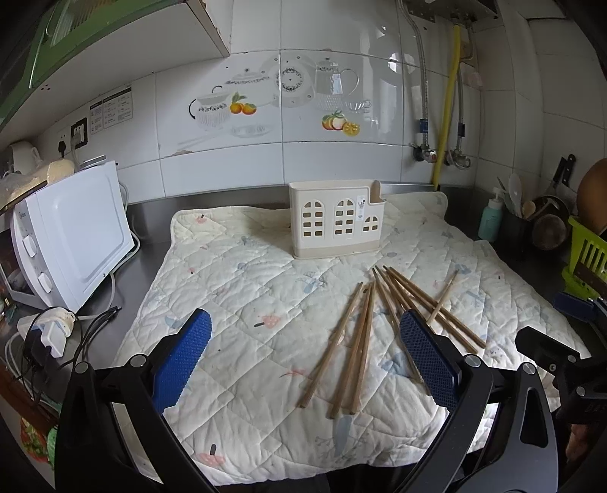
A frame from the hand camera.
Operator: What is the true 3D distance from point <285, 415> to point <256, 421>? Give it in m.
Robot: It's about 0.031 m.
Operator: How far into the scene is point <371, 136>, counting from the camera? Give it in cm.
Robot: Depth: 55.4 cm.
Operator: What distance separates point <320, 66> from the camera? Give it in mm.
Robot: It's roughly 454 mm from the lens.
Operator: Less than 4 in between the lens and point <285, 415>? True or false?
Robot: false
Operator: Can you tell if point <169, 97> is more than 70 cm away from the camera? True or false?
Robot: false
